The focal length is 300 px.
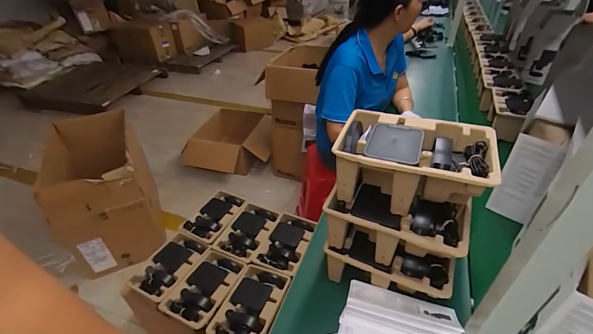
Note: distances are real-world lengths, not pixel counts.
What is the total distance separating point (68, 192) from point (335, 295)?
1194 mm

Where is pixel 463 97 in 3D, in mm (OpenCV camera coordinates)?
(779, -323, 1419)

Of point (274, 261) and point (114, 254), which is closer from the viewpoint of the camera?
point (274, 261)

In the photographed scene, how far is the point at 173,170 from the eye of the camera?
7.134 ft

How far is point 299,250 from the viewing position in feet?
3.117

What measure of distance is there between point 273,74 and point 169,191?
98.6cm

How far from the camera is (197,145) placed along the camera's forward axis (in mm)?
2020

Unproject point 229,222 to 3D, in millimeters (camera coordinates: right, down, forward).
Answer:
(-235, 195, 1062)

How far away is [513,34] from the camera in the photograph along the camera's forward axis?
177.3cm

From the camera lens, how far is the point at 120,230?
55.48 inches

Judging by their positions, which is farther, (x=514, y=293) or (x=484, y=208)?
(x=484, y=208)

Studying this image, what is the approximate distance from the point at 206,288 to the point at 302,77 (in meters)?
1.199

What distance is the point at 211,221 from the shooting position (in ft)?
3.531

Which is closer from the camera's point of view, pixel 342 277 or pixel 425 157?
pixel 425 157

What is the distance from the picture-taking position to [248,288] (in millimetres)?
868

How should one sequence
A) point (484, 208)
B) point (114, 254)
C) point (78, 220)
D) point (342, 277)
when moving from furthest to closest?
point (114, 254) > point (78, 220) > point (484, 208) > point (342, 277)

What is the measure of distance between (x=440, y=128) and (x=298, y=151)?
140.6cm

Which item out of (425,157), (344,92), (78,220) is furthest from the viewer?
(78,220)

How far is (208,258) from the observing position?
0.957 metres

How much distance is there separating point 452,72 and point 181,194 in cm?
170.7

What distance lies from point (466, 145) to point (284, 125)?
1.465m

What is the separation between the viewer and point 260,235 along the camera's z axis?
1.018m

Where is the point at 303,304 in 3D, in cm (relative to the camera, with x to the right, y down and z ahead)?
(1.4, 28.7, 63.4)
